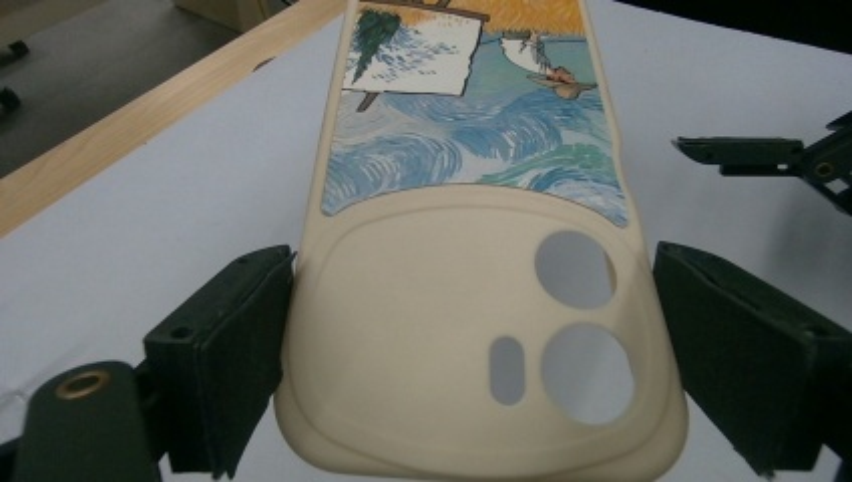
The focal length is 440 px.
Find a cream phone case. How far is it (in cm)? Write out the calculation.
Position in the image: (469, 173)
Endpoints: (304, 239), (642, 239)
Size in the image = 642 − 304 = 338 px
Actual size ≈ 6.8 cm
Distance from the camera = focal length × actual size ÷ size in the image = 440 × 6.8 ÷ 338 = 8.9 cm
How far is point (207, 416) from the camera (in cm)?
6.1
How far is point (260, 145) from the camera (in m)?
0.339
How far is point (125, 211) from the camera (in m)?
0.307
